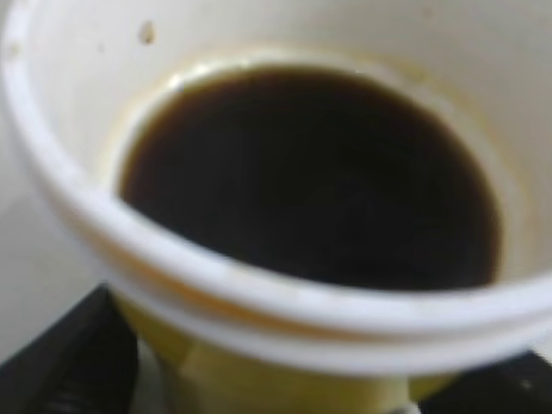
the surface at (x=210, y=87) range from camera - 4 inches
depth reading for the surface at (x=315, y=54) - 4 inches
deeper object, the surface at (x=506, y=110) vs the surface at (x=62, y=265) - the surface at (x=62, y=265)
